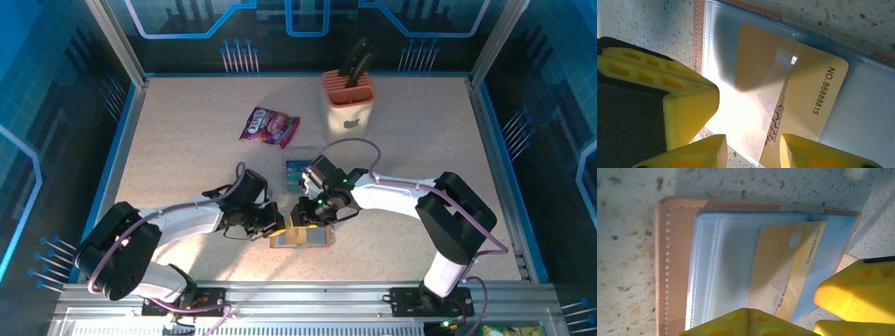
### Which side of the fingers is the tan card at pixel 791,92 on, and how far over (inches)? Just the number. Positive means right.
0.8

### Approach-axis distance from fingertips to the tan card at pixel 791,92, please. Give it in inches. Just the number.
0.8

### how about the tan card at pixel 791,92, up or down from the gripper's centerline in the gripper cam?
up

